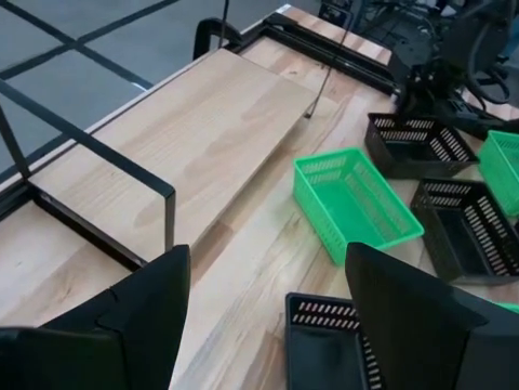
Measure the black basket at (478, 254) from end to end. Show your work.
True size ≈ 15.9 cm
Edges: (429, 178), (496, 284)
Size in the image = √((496 - 429)² + (284 - 178)²) = 125 px
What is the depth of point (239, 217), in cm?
46.7
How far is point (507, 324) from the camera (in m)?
0.058
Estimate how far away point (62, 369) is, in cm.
4.3
